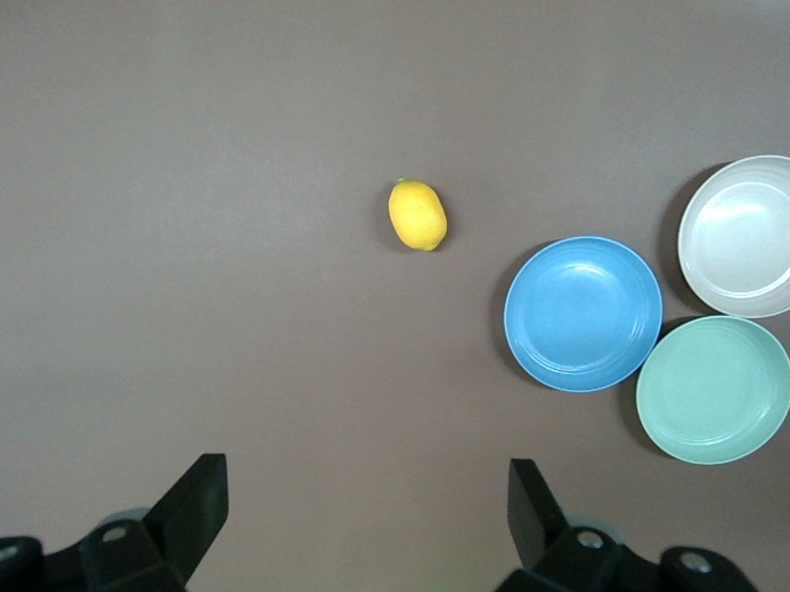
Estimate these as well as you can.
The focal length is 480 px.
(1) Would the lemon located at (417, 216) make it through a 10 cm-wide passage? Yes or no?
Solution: Yes.
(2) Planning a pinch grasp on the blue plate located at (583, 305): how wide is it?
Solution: 19.5 cm.
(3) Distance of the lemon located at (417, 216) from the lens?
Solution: 55.0 cm.
